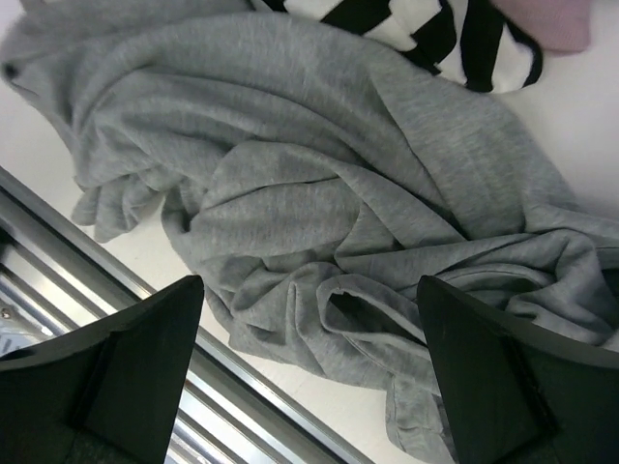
Input: Relative to the camera, is point column 411, row 310 nearer than point column 79, row 179? Reply YES or NO.
Output: YES
Input: How far back from the lens is point column 56, row 62?
Output: 233 mm
Input: Is point column 565, row 350 at a shallower depth than point column 432, row 14? Reply YES or NO.
Output: YES
Input: Ranking point column 592, row 248 and point column 525, row 395 by distance from the camera, which comes out farther?
Output: point column 592, row 248
